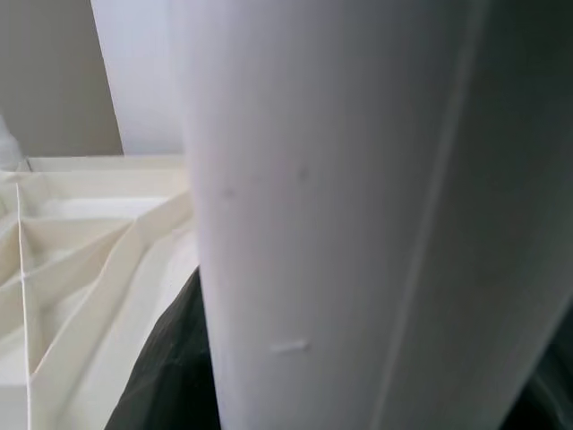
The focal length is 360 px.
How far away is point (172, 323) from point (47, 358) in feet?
0.534

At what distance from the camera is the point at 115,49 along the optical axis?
0.422 metres

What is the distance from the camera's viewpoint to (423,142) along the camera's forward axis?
42 millimetres

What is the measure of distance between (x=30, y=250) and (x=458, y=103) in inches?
13.46

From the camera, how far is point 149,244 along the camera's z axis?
294 millimetres

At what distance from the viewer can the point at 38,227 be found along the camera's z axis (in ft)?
1.012

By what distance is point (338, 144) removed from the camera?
0.043 meters

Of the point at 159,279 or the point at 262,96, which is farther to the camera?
the point at 159,279

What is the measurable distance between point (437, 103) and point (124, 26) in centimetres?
46.6

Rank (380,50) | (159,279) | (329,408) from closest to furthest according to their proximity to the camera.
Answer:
(380,50) < (329,408) < (159,279)

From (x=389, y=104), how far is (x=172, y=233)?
0.293m

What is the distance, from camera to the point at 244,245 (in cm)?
5.2

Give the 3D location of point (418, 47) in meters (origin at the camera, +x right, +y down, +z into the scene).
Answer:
(0.014, -0.017, 0.038)

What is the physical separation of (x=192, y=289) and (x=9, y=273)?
0.281 m

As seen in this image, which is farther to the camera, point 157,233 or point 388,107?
point 157,233

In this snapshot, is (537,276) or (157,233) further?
(157,233)

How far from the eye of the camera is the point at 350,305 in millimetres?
51

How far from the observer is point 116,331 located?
0.204 metres

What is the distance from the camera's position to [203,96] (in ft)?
0.157

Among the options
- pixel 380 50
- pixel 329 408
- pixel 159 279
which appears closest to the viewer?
pixel 380 50

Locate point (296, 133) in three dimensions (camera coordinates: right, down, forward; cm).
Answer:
(0.1, -0.9, 4.3)

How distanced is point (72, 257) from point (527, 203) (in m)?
0.293

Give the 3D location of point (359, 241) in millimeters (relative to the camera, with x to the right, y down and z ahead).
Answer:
(9, 4, 47)
